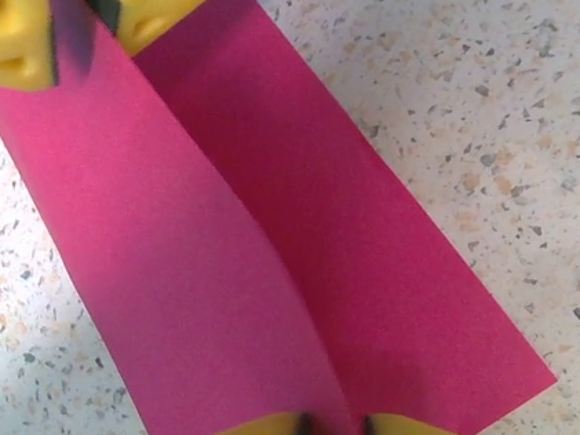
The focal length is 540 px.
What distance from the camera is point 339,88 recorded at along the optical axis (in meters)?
0.14

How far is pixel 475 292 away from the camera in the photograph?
4.49 inches

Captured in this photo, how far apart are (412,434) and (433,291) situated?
46mm

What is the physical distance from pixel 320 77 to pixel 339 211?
1.39 inches

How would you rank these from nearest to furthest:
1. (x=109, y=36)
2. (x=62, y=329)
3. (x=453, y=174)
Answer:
1. (x=109, y=36)
2. (x=453, y=174)
3. (x=62, y=329)

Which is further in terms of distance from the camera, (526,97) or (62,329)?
(62,329)

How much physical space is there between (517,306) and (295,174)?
0.202ft

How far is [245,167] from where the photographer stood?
14.2 cm

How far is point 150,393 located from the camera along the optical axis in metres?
0.15

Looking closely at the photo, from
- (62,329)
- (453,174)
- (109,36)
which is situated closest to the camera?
(109,36)

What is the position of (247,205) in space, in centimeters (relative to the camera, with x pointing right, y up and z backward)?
(-1.1, 0.3, -14.1)

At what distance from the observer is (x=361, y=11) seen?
0.444 feet

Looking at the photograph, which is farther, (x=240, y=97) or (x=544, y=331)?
(x=240, y=97)

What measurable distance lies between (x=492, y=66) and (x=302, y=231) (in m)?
0.06

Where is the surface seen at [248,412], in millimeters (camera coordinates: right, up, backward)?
(-10, -48, -130)

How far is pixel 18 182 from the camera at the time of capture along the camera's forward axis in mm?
185

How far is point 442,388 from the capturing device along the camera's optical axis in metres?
0.11

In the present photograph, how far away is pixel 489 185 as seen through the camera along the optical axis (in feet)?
0.38

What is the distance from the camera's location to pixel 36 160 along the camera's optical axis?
168mm

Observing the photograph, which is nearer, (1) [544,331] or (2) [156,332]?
(1) [544,331]

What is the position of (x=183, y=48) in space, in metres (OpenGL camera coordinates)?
(-0.029, 0.047, -0.155)

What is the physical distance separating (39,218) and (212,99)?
74mm
